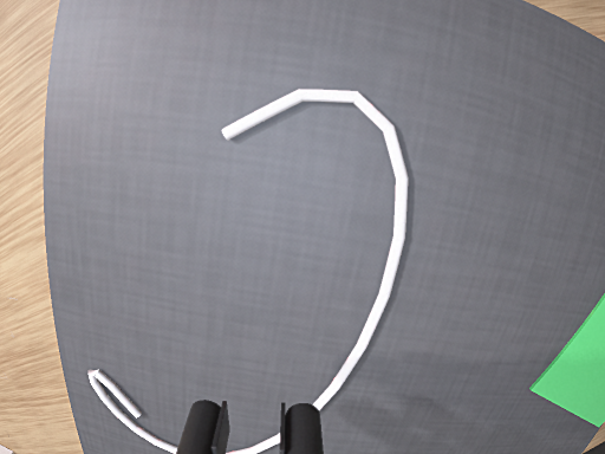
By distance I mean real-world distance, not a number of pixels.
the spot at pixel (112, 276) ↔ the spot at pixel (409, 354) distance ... 159 mm.
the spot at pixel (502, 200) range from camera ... 165 mm.
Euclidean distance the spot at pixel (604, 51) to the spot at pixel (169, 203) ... 233 mm.
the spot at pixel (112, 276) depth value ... 178 mm.
